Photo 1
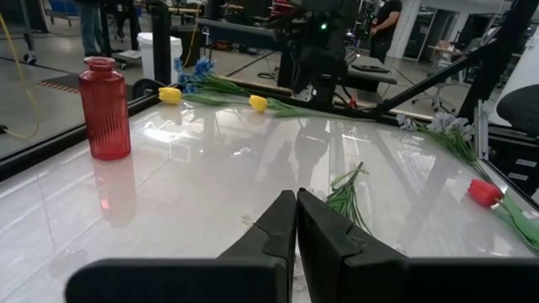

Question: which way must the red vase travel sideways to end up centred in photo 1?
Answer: Right

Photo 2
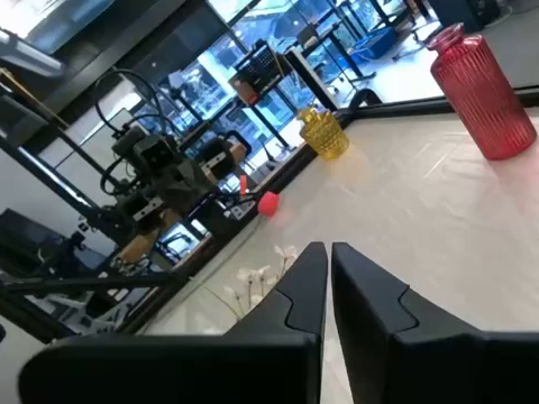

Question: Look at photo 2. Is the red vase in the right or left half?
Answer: Right

